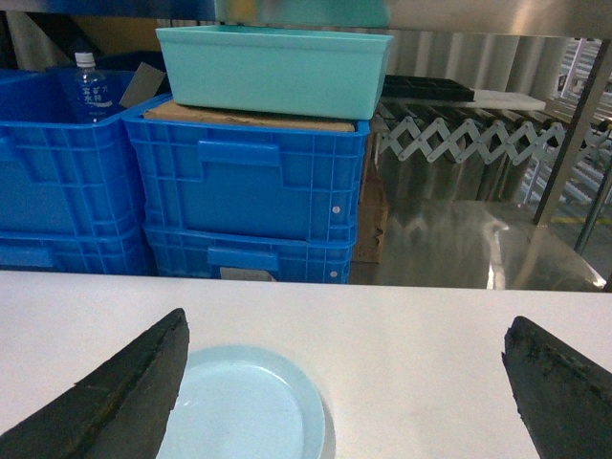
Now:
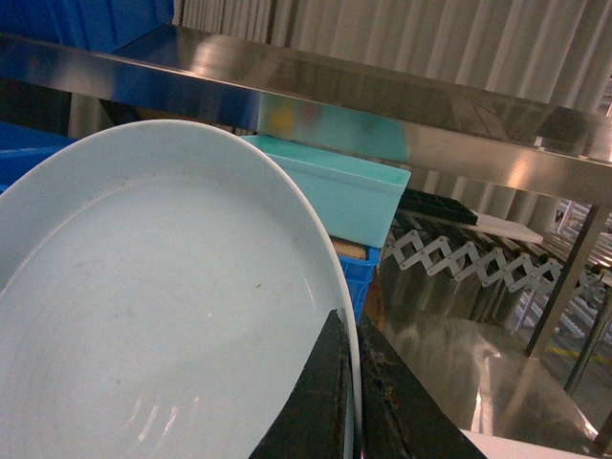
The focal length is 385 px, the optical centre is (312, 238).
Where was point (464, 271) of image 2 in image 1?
[465, 151]
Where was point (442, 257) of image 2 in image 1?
[441, 141]
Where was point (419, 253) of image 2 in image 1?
[416, 141]
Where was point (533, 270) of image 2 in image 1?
[536, 138]
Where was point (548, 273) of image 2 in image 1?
[552, 138]
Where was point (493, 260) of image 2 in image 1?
[495, 135]
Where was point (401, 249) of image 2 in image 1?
[397, 139]
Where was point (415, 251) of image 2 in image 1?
[412, 138]
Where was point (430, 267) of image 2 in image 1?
[430, 153]
